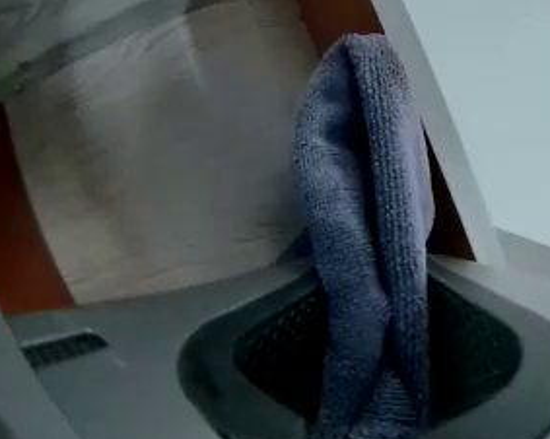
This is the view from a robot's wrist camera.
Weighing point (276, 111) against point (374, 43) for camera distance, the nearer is point (374, 43).
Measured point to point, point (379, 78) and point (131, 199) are 21.9 centimetres apart.
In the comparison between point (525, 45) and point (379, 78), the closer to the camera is point (379, 78).
